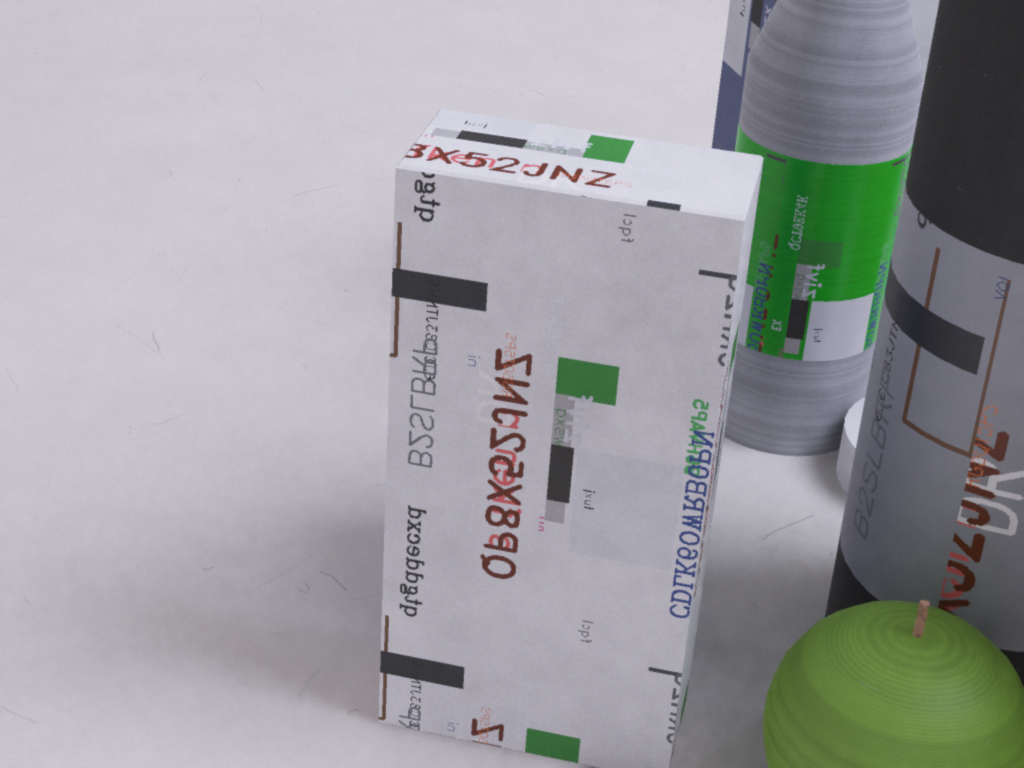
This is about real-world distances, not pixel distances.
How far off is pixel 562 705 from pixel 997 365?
149 millimetres

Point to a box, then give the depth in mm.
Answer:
[556,431], 452 mm

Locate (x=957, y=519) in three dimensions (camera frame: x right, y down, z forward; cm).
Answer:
(12.0, 3.6, 48.2)

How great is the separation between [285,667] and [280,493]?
93mm

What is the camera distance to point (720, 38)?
1049mm

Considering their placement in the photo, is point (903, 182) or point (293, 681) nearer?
point (293, 681)

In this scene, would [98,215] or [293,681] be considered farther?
[98,215]

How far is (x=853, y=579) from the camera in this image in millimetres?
523

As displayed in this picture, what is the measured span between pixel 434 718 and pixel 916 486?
149mm

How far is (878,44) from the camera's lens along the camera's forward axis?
0.582 metres

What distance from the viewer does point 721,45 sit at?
1039mm

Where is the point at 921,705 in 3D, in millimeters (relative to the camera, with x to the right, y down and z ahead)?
(101, 80, 443)

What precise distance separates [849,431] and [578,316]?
22.7 cm

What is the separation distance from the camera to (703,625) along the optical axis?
562mm

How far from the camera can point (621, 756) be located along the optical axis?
49.8cm

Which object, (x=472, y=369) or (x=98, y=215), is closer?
(x=472, y=369)

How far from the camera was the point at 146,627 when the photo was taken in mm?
545

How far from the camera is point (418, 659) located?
0.498 metres
